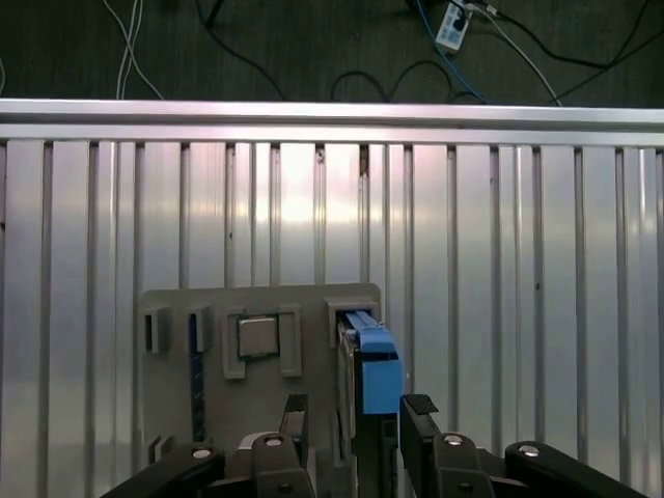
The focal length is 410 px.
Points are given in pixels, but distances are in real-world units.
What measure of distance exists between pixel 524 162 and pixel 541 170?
18mm

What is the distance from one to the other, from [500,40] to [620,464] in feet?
4.060

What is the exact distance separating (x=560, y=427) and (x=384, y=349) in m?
0.274

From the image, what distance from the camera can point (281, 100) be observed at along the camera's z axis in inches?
47.34

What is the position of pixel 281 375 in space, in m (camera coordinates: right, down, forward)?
(-0.040, 0.102, 0.345)

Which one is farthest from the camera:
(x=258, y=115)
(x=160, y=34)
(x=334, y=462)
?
(x=160, y=34)

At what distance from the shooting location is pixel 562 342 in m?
0.374

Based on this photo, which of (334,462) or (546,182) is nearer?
(334,462)

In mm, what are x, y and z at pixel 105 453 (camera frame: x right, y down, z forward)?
(-195, 174, 353)

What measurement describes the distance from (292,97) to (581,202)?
0.983 metres

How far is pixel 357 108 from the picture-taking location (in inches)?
14.61

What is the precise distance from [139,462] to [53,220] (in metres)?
0.223

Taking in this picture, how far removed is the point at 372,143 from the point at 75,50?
1.246 meters

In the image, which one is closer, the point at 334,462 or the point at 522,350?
the point at 334,462

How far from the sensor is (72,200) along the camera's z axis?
360mm

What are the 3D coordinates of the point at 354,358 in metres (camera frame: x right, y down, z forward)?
(0.013, 0.054, 0.211)

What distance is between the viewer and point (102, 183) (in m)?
0.362

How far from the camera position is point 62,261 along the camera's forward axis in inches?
14.09

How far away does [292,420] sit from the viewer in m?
0.129

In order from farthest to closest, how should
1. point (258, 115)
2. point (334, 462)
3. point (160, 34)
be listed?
1. point (160, 34)
2. point (258, 115)
3. point (334, 462)

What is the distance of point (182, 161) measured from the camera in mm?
370

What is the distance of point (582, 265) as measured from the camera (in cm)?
38.0
